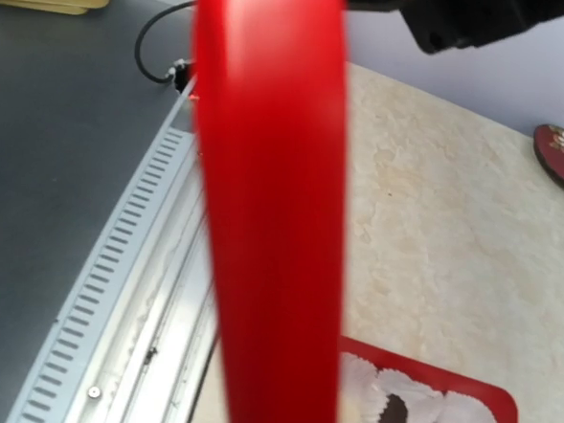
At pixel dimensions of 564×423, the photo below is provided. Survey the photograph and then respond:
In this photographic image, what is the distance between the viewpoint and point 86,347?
36.5cm

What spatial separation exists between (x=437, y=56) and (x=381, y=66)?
9.1 centimetres

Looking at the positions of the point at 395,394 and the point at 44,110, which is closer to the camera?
the point at 395,394

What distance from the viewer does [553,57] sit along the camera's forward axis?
2.295ft

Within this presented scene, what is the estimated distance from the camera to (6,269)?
0.38m

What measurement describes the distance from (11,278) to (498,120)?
0.77 m

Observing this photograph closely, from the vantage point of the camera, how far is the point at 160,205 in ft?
1.54

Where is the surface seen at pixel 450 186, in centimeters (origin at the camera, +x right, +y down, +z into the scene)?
(21.8, -3.3, 61.5)

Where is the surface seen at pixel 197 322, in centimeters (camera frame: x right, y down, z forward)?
(-7.2, 9.5, 40.8)

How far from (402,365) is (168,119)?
363 mm

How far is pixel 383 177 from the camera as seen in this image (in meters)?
0.59

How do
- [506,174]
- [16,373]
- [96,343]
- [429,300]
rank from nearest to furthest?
[16,373] → [96,343] → [429,300] → [506,174]

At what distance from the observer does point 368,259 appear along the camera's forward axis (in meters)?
0.50

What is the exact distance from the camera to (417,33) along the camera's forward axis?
178mm

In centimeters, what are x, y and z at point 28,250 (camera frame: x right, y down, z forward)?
(-22.4, 3.4, 40.1)

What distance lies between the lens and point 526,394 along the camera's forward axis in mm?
451

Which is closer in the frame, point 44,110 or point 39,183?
point 39,183

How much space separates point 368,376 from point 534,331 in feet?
0.79

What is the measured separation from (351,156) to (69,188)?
0.33 meters

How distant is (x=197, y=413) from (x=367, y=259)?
0.23 m

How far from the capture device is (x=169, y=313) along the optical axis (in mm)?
405

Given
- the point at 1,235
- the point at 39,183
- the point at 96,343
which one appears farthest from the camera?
the point at 39,183
